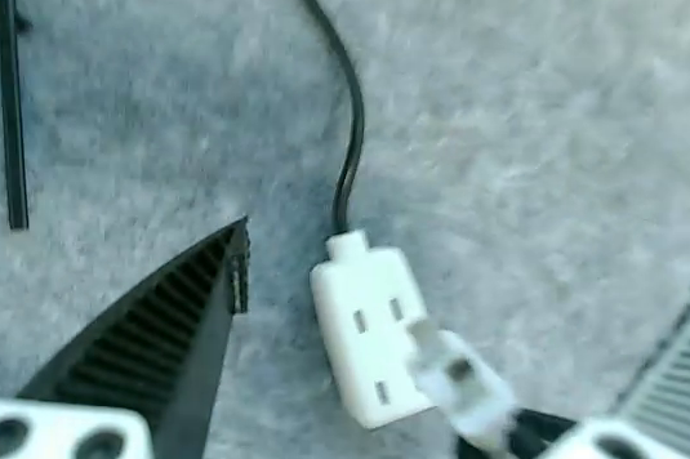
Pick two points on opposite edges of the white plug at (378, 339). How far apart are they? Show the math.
Physical size ≈ 5.6 cm
Edge pixels: (348, 232), (401, 417)
Size in pixels = √((401 − 348)² + (417 − 232)²) = 192 px
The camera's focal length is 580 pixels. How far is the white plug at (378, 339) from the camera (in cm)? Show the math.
Distance from the camera = focal length × physical size / size in pixels = 580 × 5.6 / 192 = 16.9 cm
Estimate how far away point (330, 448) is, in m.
0.187
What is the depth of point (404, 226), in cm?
20.4
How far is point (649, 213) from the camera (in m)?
0.185
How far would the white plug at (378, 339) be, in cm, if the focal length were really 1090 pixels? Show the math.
Distance from the camera = focal length × physical size / size in pixels = 1090 × 5.6 / 192 = 31.8 cm
